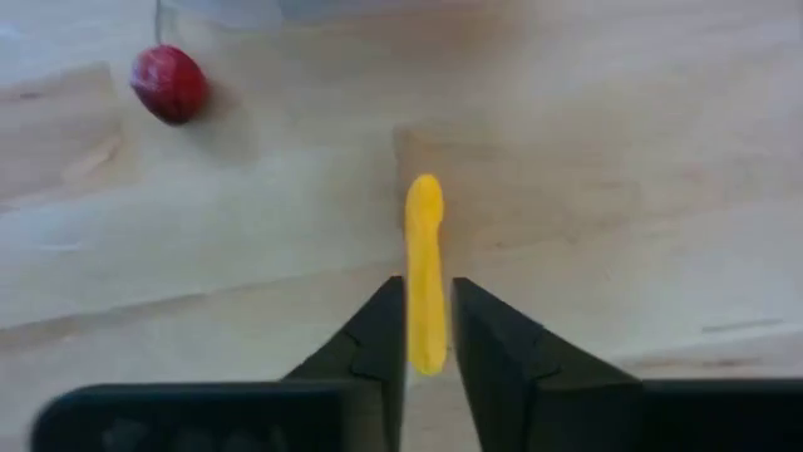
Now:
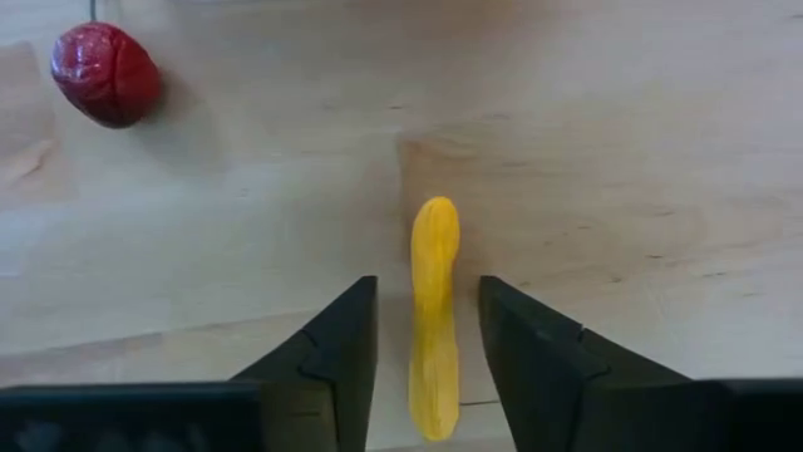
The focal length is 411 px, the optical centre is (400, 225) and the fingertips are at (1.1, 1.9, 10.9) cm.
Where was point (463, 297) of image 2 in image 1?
[447, 257]
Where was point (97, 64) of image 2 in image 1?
[165, 77]
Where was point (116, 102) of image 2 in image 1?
[177, 106]
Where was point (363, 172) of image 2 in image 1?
[366, 158]
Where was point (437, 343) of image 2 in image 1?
[427, 292]
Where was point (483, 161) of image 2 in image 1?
[463, 147]
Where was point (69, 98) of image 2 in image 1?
[144, 103]
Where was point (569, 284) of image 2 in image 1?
[532, 244]
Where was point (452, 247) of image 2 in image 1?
[437, 218]
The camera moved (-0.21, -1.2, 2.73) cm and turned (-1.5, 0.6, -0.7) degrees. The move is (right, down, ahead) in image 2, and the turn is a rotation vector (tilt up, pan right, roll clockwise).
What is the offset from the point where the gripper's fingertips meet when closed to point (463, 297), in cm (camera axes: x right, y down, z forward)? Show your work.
Same point in image 1: (447, 257)
Lens distortion: small
Without the rotation = (447, 257) rotated by (1.5, -0.6, 0.7) degrees = (442, 247)
Shift in y = 247 - 297 = -50 px
Pixels from centre = 247 - 225 = 22 px
Depth = (focal length · move down - pixels from centre · move ahead) / shift = (411 · (-1.2) - 22 · 2.73) / (-50) = (-493.2 - 60.06) / (-50) = -553.26 / (-50) = 11.1 cm
Right of the camera = (x - centre x) · depth / focal length = (463 - 400) · 11.1 / 411 = 1.7 cm
Down from the camera = (y - centre y) · depth / focal length = (297 - 225) · 11.1 / 411 = 1.9 cm
From the fingertips = (right, down, depth) - fingertips = (1.7, 1.9, 11.1) - (1.1, 1.9, 10.9) = (0.6, 0.0, 0.2) cm
Between the fingers? yes
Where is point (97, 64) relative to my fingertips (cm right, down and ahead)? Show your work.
Same point in image 1: (165, 77)
Lens distortion: small
Without the rotation = (165, 77) rotated by (1.5, -0.6, 0.7) degrees = (159, 61)
Shift in x = 159 - 97 = 62 px
Pixels from centre = 159 - 400 = -241 px
Depth = (focal length · move right - pixels from centre · move ahead) / shift = (411 · (-0.21) - (-241) · 2.73) / 62 = (-86.31 - (-657.93)) / 62 = 571.62 / 62 = 9.2 cm
Right of the camera = (x - centre x) · depth / focal length = (97 - 400) · 9.2 / 411 = -6.8 cm
Down from the camera = (y - centre y) · depth / focal length = (64 - 225) · 9.2 / 411 = -3.6 cm
From the fingertips = (right, down, depth) - fingertips = (-6.8, -3.6, 9.2) - (1.1, 1.9, 10.9) = (-7.9, -5.5, -1.7) cm
Between the fingers? no
